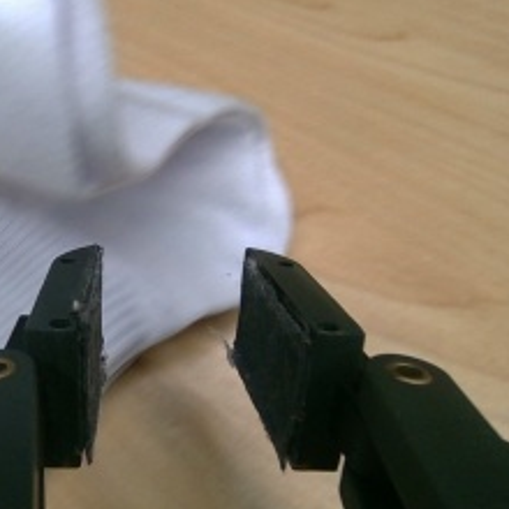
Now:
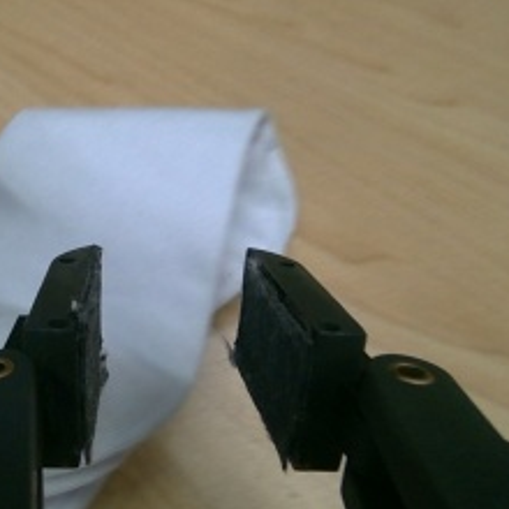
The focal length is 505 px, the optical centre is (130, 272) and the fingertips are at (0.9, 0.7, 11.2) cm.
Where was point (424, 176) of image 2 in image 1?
[369, 118]
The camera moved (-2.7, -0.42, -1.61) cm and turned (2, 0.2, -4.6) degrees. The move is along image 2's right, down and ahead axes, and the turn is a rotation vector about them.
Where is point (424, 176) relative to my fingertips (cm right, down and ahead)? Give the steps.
Match in image 1: (369, 118)
Lens distortion: small
Corrected for the turn = (369, 118) rotated by (-2, -0.2, 4.6) degrees = (375, 157)
Parallax in x = 375 - 424 = -49 px
Pixels from centre = 375 - 130 = 245 px
Depth = (focal length * move right - pixels from centre * move ahead) / parallax = (505 * (-2.7) - 245 * (-1.61)) / (-49) = (-1363.5 - (-394.45)) / (-49) = -969.05 / (-49) = 19.8 cm
Right of the camera = (x - centre x) * depth / focal length = (424 - 130) * 19.8 / 505 = 11.5 cm
Down from the camera = (y - centre y) * depth / focal length = (176 - 272) * 19.8 / 505 = -3.8 cm
From the fingertips = (right, down, depth) - fingertips = (11.5, -3.8, 19.8) - (0.9, 0.7, 11.2) = (10.6, -4.5, 8.6) cm
Between the fingers? no
